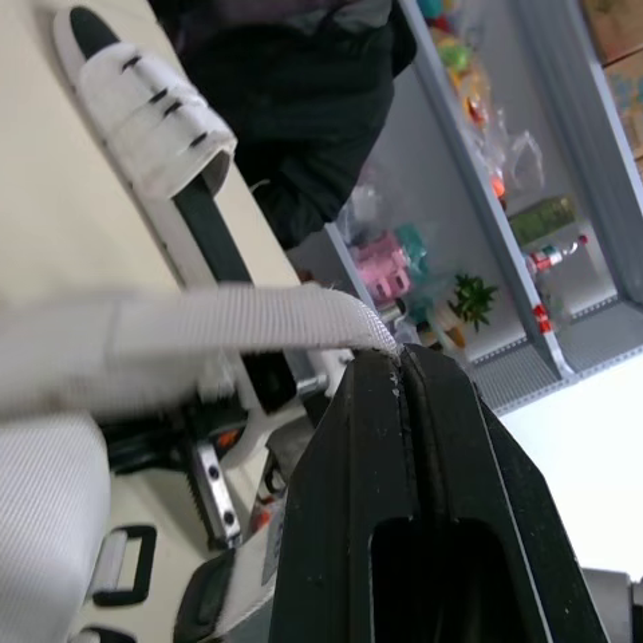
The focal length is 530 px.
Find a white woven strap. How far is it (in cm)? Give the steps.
Location: (166, 139)
Edge pixels: (114, 154), (197, 92)
Size in the image = √((197 − 114)² + (154 − 92)²) = 104 px
Actual size ≈ 7.8 cm
Depth = focal length × actual size ÷ size in the image = 530 × 7.8 ÷ 104 = 39.8 cm
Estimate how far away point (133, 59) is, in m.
0.366
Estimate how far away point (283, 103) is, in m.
0.852
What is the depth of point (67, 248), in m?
0.292
